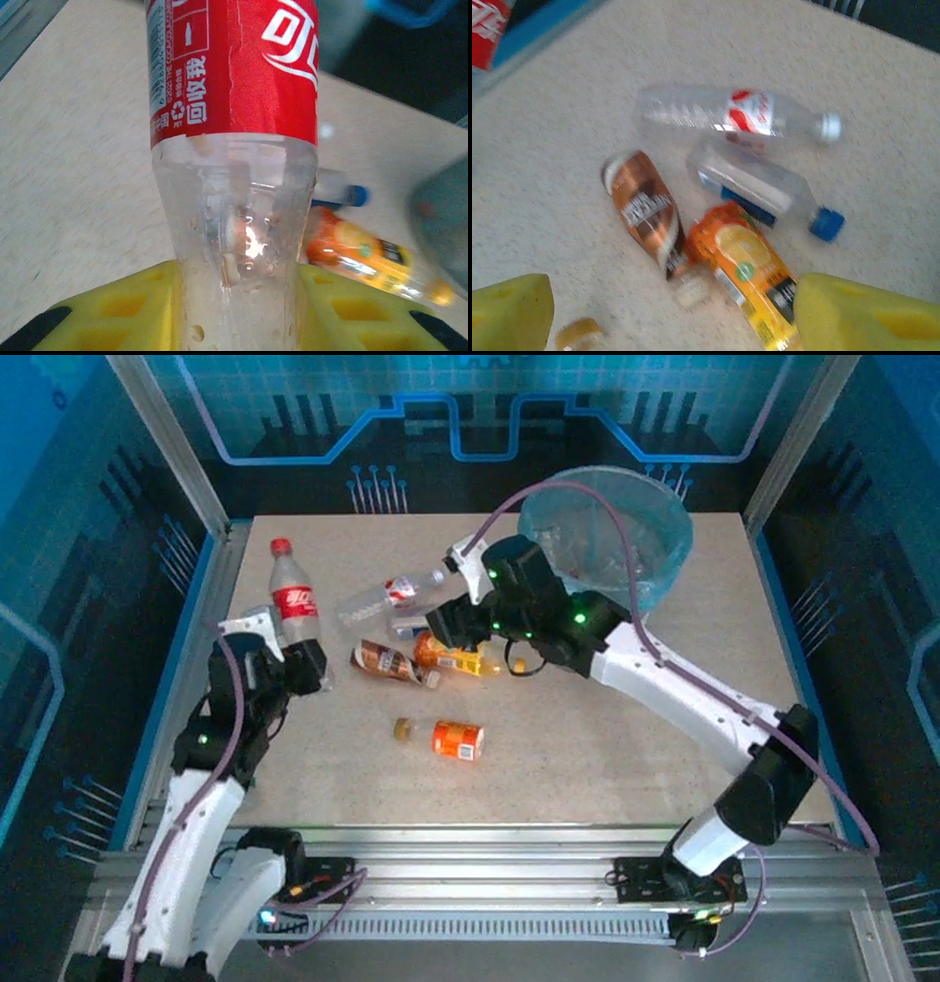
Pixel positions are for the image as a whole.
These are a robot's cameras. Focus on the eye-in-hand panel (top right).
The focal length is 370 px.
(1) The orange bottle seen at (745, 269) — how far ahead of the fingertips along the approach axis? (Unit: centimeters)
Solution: 16.9 cm.
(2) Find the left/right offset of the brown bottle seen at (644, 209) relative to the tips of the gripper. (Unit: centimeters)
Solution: 2.4 cm left.
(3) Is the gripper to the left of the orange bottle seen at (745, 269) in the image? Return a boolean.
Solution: True
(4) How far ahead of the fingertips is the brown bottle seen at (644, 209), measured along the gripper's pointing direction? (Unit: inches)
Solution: 8.9 in.
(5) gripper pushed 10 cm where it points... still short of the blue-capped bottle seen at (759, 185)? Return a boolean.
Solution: True
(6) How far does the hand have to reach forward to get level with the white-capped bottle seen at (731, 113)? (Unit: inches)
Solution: 12.0 in.
